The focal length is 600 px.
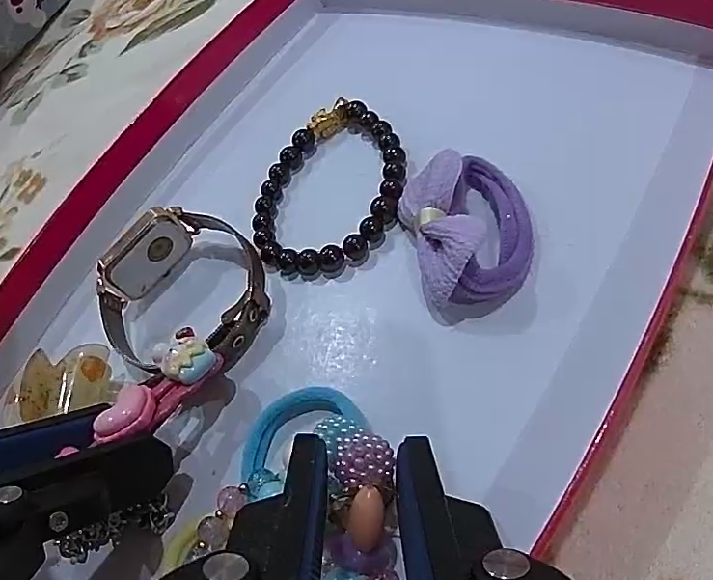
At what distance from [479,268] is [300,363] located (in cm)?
5.7

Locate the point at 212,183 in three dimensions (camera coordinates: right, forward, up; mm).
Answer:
(-57, 229, 42)

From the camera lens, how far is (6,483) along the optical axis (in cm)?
11.1

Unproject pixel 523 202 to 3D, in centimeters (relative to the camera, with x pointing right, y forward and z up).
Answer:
(4.8, 16.4, 2.5)

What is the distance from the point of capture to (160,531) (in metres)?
0.154

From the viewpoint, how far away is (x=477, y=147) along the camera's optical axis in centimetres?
18.8

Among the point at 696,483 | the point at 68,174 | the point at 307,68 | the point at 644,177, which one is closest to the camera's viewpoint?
the point at 696,483

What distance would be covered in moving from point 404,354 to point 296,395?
31 mm

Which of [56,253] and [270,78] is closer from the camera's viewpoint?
[56,253]

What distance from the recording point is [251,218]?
0.210 m

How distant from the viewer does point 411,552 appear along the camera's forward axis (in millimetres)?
90

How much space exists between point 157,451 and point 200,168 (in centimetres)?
13.3

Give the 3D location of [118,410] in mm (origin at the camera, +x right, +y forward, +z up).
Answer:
(-64, 148, -32)

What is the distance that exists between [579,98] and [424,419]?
119 mm

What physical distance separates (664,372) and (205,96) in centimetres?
21.4

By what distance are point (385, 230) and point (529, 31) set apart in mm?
104

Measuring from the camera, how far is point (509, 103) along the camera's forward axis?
0.194 m

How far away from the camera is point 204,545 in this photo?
13.9cm

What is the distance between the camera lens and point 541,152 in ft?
0.582

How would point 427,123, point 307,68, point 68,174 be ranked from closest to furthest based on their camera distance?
1. point 427,123
2. point 307,68
3. point 68,174

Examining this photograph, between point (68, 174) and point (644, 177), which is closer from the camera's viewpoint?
point (644, 177)

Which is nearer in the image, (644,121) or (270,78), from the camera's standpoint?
(644,121)

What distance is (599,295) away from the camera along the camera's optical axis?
145 millimetres
